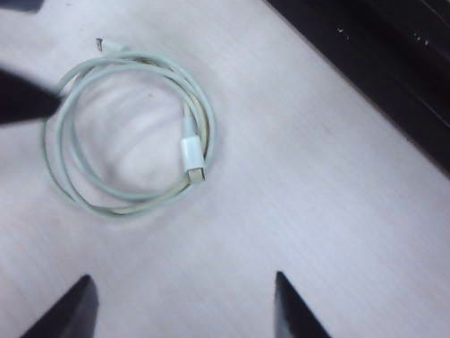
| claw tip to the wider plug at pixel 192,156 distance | 11.6 centimetres |
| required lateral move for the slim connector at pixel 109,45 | left |
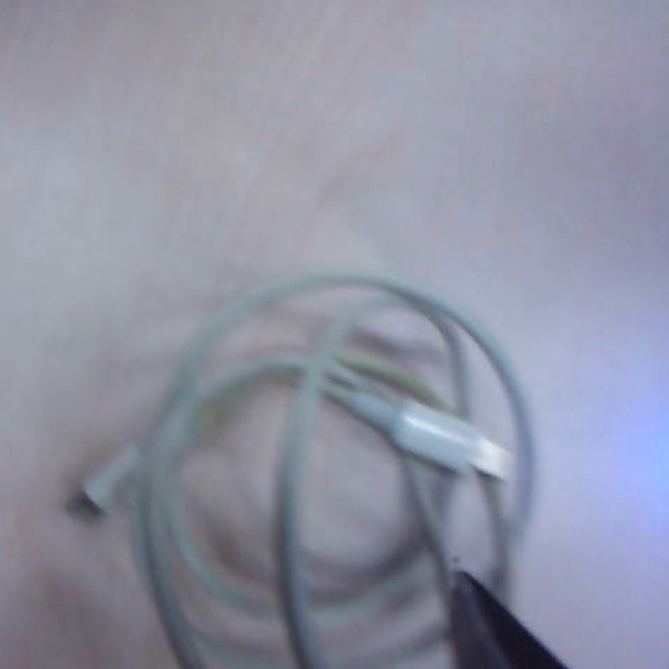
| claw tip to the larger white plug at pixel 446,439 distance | 7.6 centimetres |
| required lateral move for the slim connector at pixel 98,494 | left |
